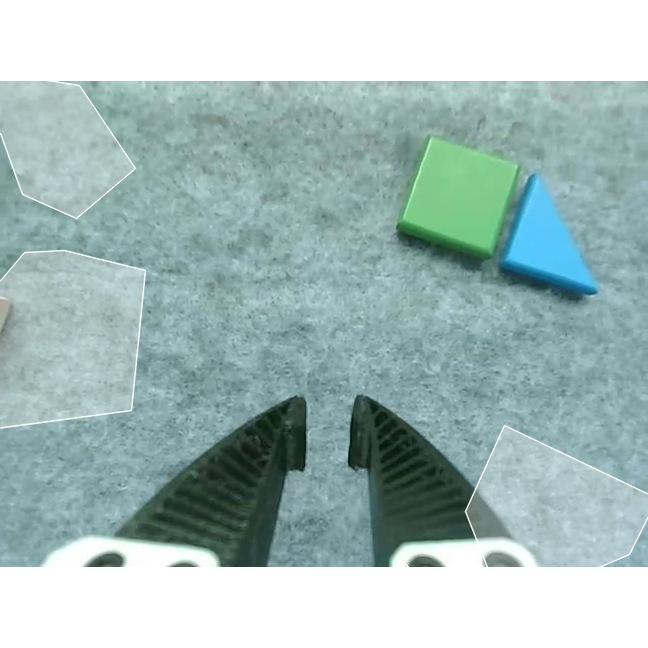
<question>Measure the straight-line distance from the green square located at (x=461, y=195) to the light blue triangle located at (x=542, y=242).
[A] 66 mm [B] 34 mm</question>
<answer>[B] 34 mm</answer>
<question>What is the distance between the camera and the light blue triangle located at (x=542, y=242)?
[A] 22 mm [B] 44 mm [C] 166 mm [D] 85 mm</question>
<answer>[C] 166 mm</answer>
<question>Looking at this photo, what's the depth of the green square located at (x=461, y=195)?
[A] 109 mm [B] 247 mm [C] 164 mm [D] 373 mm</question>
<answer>[C] 164 mm</answer>
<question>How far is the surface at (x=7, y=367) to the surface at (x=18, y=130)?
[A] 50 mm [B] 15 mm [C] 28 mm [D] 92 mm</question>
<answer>[D] 92 mm</answer>
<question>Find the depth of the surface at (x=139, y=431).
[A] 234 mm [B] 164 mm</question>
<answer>[B] 164 mm</answer>
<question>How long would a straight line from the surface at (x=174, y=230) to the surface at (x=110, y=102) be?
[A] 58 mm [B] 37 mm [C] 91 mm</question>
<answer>[A] 58 mm</answer>
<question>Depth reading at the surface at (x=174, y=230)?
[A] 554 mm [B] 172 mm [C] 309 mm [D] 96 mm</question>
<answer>[B] 172 mm</answer>
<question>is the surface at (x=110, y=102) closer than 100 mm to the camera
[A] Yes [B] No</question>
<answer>[B] No</answer>
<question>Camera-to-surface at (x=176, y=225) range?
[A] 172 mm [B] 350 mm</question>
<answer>[A] 172 mm</answer>
